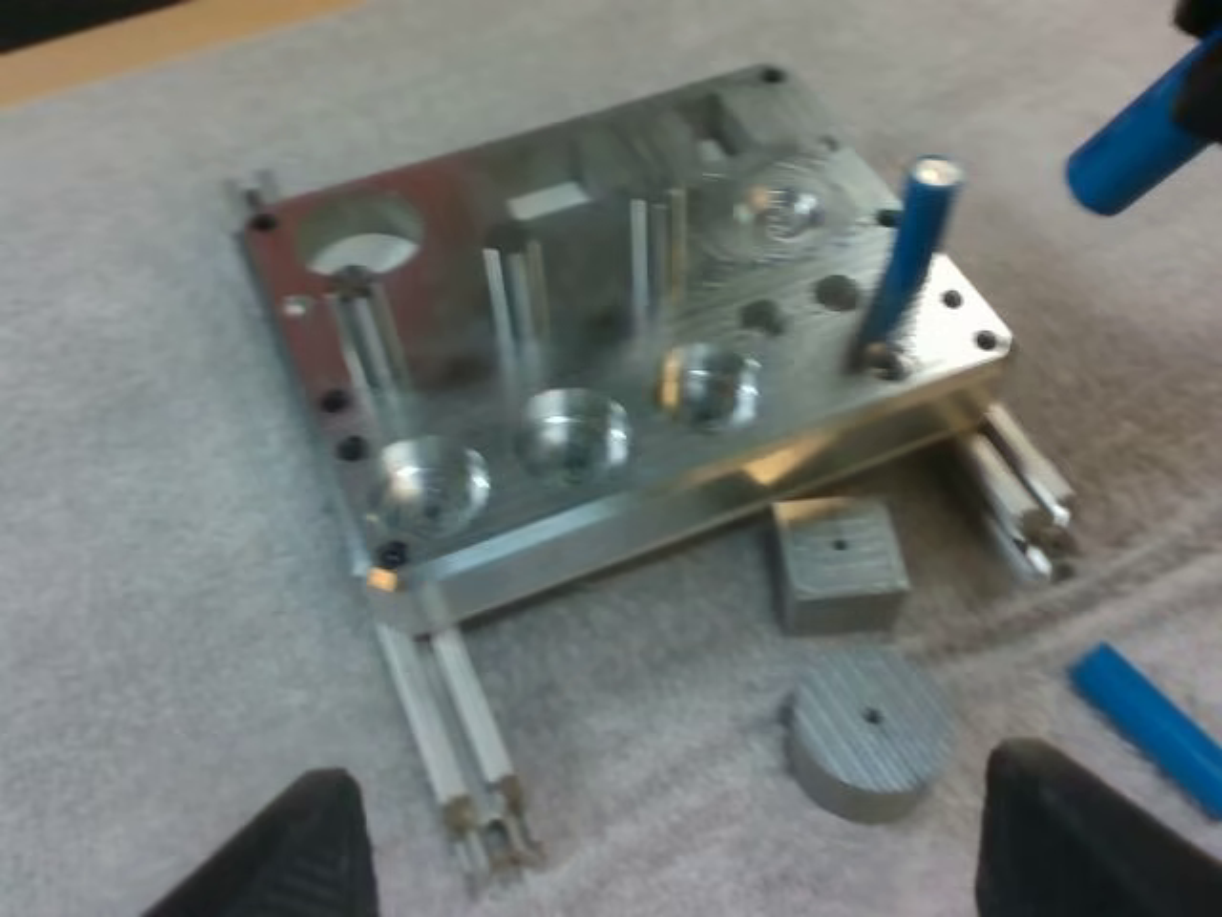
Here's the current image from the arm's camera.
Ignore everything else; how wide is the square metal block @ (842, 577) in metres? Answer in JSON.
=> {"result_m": 0.042}
